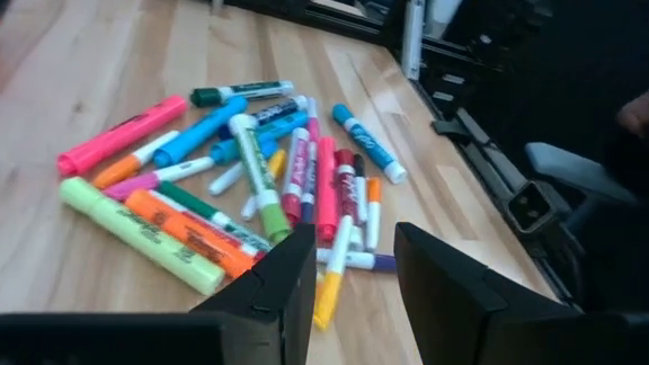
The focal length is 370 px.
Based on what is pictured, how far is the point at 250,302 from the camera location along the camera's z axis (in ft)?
0.20

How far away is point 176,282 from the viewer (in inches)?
8.92

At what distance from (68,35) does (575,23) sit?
246.7 centimetres

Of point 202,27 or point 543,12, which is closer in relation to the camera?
point 202,27

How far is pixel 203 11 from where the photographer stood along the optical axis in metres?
0.52

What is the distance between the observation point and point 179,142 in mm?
292

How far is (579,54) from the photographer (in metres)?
2.01

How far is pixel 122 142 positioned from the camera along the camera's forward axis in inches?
10.94

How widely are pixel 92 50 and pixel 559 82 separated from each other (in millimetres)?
2414

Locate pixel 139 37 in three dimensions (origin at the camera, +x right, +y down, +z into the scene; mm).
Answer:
(-211, -165, 411)

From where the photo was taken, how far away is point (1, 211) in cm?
22.0

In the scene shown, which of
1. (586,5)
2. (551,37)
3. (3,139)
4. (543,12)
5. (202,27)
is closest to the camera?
(3,139)

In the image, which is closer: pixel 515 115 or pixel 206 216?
pixel 206 216

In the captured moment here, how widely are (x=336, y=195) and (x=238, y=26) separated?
1.117 ft

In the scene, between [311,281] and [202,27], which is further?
[202,27]

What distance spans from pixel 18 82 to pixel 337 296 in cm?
31.1

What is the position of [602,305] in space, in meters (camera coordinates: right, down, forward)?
(0.266, 0.118, 0.347)

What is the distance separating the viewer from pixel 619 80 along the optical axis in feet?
6.05

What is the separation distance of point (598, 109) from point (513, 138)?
0.52 m

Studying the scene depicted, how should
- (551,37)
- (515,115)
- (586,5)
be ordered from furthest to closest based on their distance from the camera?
(515,115)
(551,37)
(586,5)

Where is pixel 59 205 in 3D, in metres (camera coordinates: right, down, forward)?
(-0.172, 0.015, 0.235)

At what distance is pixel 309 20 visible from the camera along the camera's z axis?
2.004 feet

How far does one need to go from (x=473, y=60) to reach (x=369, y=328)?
2.192ft
